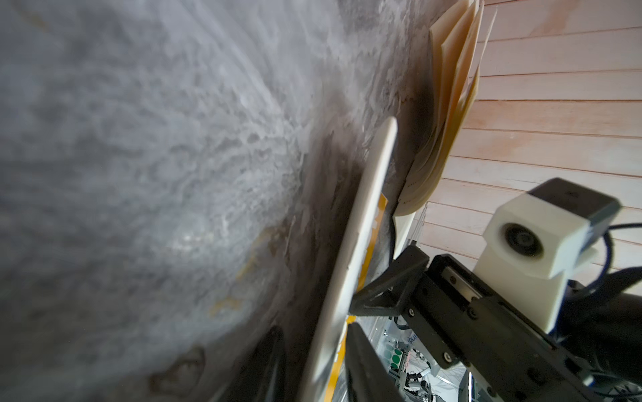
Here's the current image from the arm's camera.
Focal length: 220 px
Measured from the camera, the closer of the surface at (501, 109) and the surface at (468, 189) is the surface at (501, 109).
The camera depth at the surface at (346, 282) is 10.7 cm.
The real-world distance between the surface at (134, 124) and the surface at (479, 131) is approximately 75.4 cm.
distance from the surface at (389, 101) to the surface at (350, 20) is roughly 7.5 cm
